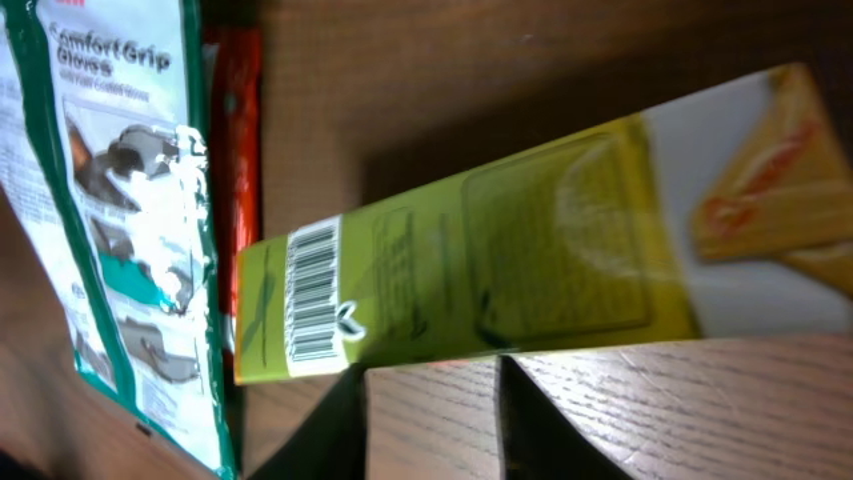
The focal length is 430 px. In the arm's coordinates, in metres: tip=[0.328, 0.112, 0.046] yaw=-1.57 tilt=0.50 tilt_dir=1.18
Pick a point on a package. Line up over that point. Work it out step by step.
Package: at (608, 240)
Going straight down, the gripper lands at: (500, 305)
Error right in the picture ~ 0.033 m
Error up in the picture ~ 0.036 m
Picture right, in the arm's axes = (cos(yaw), sin(yaw)) = (cos(-1.57), sin(-1.57)) = (0.001, -1.000)
Picture up, in the arm's axes = (-sin(yaw), cos(yaw)) = (1.000, 0.001)
Move = error right * picture right + error up * picture up = 0.033 * (0.001, -1.000) + 0.036 * (1.000, 0.001) = (0.036, -0.033) m
Target = tip + move = (0.328, 0.112) + (0.036, -0.033) = (0.364, 0.079) m
Distance to move = sqrt(0.036**2 + (-0.033)**2) = 0.049 m
Lined up already (within 0.02 m)? 0.049 >= 0.02, so no
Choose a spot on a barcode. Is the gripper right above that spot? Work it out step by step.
Barcode: at (312, 338)
Going straight down, the gripper lands at: (500, 305)
Error right in the picture ~ -0.038 m
Error up in the picture ~ 0.002 m
Picture right, in the arm's axes = (cos(yaw), sin(yaw)) = (cos(-1.57), sin(-1.57)) = (0.001, -1.000)
Picture up, in the arm's axes = (-sin(yaw), cos(yaw)) = (1.000, 0.001)
Move = error right * picture right + error up * picture up = -0.038 * (0.001, -1.000) + 0.002 * (1.000, 0.001) = (0.002, 0.038) m
Target = tip + move = (0.328, 0.112) + (0.002, 0.038) = (0.330, 0.150) m
Distance to move = sqrt(0.002**2 + 0.038**2) = 0.038 m
Lined up (within 0.02 m)? 0.038 >= 0.02, so no
